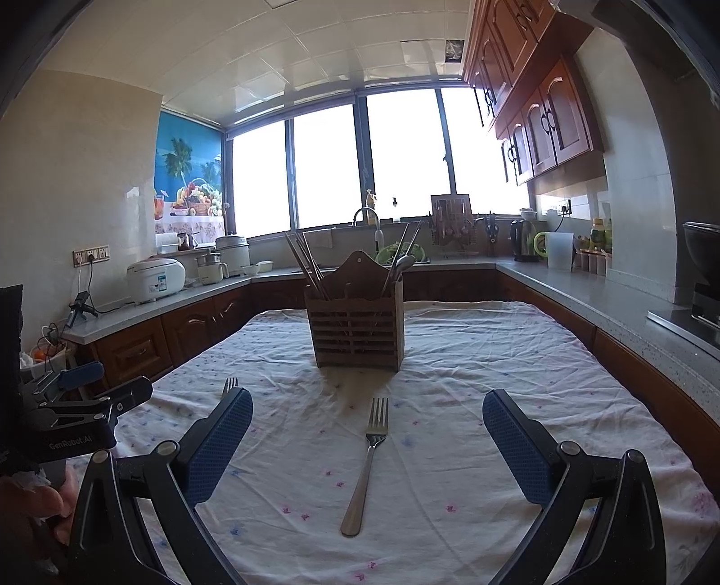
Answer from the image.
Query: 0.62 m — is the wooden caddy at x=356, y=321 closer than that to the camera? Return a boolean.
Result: True
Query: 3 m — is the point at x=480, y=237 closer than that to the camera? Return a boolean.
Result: True
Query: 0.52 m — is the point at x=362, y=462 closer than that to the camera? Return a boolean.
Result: True
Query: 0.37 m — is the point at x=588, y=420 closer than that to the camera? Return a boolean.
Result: True
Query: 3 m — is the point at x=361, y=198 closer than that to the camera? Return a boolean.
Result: True
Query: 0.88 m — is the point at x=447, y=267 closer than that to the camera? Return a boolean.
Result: False
